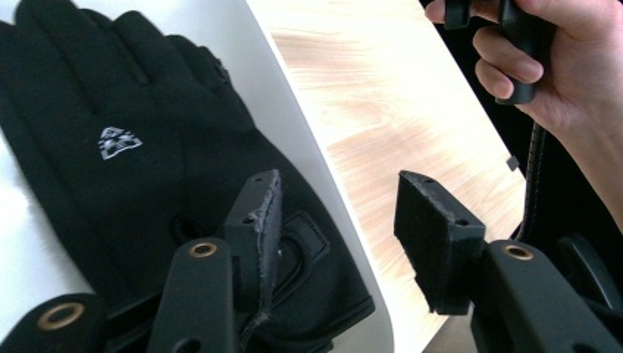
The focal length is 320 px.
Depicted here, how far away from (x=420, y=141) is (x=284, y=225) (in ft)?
1.152

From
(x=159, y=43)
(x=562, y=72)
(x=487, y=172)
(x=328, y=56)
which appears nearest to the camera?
(x=159, y=43)

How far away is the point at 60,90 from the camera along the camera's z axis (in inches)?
5.30

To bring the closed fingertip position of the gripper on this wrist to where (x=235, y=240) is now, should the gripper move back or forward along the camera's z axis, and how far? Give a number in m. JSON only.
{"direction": "back", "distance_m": 0.040}

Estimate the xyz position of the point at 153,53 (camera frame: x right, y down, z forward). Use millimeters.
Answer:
(-78, -61, 157)

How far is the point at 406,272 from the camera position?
33.1cm

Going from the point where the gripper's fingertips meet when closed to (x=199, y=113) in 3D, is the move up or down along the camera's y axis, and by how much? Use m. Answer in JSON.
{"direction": "up", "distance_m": 0.038}

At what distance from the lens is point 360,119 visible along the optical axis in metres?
0.387

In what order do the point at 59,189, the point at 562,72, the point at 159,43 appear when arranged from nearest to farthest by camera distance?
the point at 59,189 < the point at 159,43 < the point at 562,72

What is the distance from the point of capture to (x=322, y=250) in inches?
5.74

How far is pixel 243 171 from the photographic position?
149 millimetres

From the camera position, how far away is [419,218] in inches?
3.48

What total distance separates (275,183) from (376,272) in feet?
0.343

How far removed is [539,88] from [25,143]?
29.9 cm

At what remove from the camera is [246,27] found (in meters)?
0.211

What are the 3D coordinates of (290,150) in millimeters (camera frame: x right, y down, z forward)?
(-14, -17, 207)

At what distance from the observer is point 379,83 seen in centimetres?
44.3

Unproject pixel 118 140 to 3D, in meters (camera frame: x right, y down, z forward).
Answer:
(-0.081, -0.015, 0.132)

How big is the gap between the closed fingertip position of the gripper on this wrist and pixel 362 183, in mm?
237

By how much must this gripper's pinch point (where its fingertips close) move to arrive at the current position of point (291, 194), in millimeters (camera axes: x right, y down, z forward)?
(-19, 1, 39)

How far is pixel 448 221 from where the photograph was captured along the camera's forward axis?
0.241ft

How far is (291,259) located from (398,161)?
289 millimetres

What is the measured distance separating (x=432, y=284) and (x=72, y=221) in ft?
0.425

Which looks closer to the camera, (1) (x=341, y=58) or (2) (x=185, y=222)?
(2) (x=185, y=222)

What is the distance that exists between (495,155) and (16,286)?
638 millimetres

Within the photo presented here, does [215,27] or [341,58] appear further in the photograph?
[341,58]
